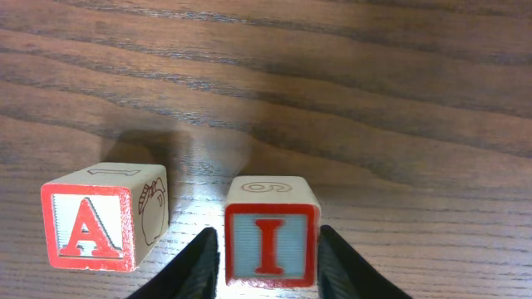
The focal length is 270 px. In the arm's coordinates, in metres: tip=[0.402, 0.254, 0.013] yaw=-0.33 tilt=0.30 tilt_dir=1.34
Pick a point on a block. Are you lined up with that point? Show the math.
Block: pixel (105, 202)
Spot straight below the gripper: (262, 247)
Error right in the image ≈ -0.050 m
Error up in the image ≈ 0.018 m
Image right, in the arm's axes = (cos(yaw), sin(yaw)) = (cos(-0.33), sin(-0.33)) = (0.946, -0.324)
Image up, in the arm's axes = (-sin(yaw), cos(yaw)) = (0.324, 0.946)
Move = error right × image right + error up × image up = -0.050 × (0.946, -0.324) + 0.018 × (0.324, 0.946) = (-0.041, 0.033) m
New position = tip + move = (0.402, 0.254) + (-0.041, 0.033) = (0.361, 0.287) m
Distance to move = √((-0.041)² + 0.033²) = 0.053 m
Lined up (within 0.02 m)? 0.053 ≥ 0.02, so no
